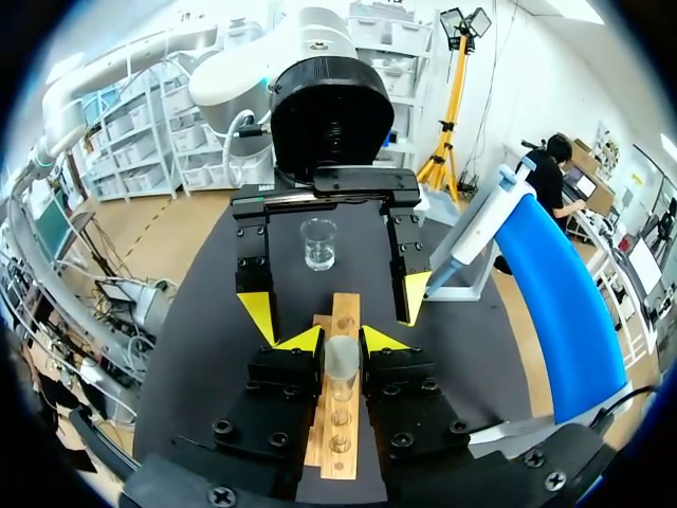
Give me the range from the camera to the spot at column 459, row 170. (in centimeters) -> ~218.8 cm.
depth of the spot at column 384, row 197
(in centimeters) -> ~15.7 cm.
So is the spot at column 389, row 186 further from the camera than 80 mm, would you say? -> Yep.
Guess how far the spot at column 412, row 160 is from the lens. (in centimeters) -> ~182.2 cm.
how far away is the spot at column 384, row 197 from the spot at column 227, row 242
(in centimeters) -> ~44.3 cm.
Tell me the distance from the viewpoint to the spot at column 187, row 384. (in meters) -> ~0.244 m.
